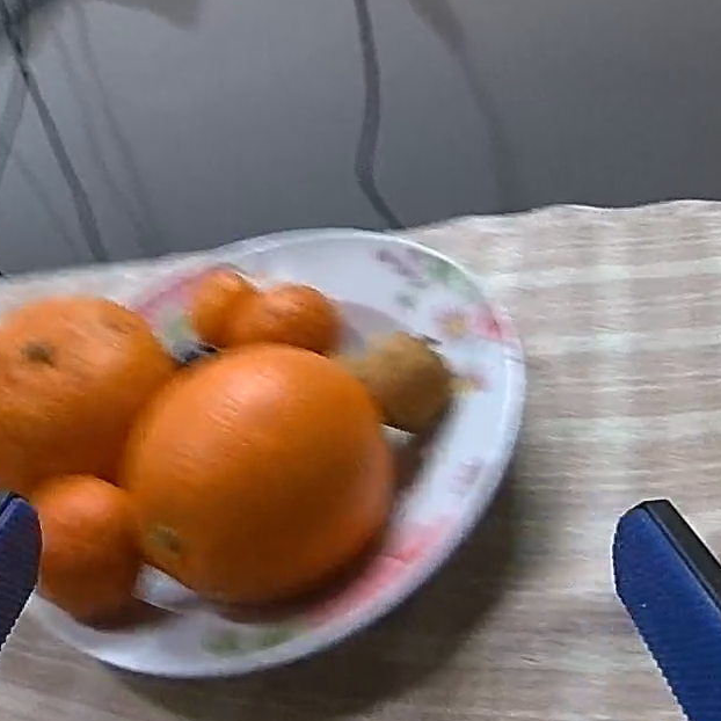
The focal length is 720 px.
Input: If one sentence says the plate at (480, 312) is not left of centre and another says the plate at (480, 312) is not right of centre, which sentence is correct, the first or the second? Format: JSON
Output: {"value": "the first"}
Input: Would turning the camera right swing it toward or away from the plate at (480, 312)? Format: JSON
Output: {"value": "toward"}
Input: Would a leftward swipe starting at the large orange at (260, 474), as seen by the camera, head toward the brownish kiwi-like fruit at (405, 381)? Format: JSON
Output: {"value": "no"}
